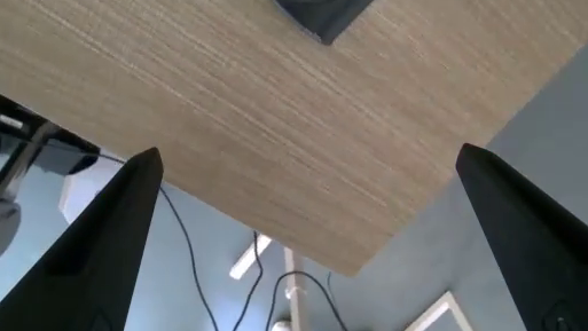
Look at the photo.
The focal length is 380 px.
Prompt: When you look at this photo, can you tell me which of the two, the surface at (x=446, y=146) or the surface at (x=305, y=2), is positioned farther away from the camera that took it?
Response: the surface at (x=446, y=146)

Prompt: distance from camera to the surface at (x=504, y=10)? Spell it out.
Response: twenty-four centimetres

Prompt: Report the point-to-point distance between the surface at (x=332, y=149) and the surface at (x=504, y=10). Spell it out.
Response: fourteen centimetres

Prompt: Which has more distance from the camera: the surface at (x=108, y=140) or the surface at (x=347, y=230)?
Response: the surface at (x=347, y=230)

Prompt: Not the pixel distance, the real one: how far is the surface at (x=432, y=4) from the surface at (x=108, y=140)? Spell it out.
Response: twenty-three centimetres

